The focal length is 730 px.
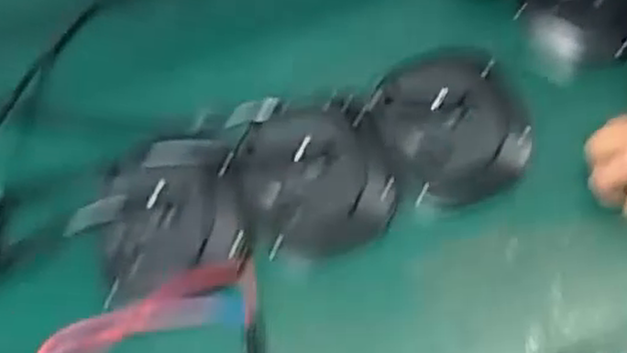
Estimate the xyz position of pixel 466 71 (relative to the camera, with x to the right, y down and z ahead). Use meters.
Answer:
(0.136, -0.093, 0.638)

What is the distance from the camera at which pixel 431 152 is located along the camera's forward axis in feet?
1.968

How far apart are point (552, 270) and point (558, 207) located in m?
0.056

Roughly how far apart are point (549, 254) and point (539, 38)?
0.651 feet

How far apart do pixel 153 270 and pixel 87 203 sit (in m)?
0.081

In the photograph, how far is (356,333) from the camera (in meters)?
0.575

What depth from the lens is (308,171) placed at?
615 mm

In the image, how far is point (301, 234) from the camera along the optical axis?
0.600m

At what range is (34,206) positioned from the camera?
2.163 ft

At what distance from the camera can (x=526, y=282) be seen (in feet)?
1.848

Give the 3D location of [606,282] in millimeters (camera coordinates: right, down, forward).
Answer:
(227, 84, 547)

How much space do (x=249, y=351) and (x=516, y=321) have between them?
7.98 inches

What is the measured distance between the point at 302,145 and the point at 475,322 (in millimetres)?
199

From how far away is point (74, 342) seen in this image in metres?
0.602

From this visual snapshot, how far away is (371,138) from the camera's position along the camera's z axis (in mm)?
611

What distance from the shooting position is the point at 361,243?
1.945 feet

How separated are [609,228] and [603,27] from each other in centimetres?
18.4

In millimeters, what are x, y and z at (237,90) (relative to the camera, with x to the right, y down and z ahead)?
(-66, -80, 693)
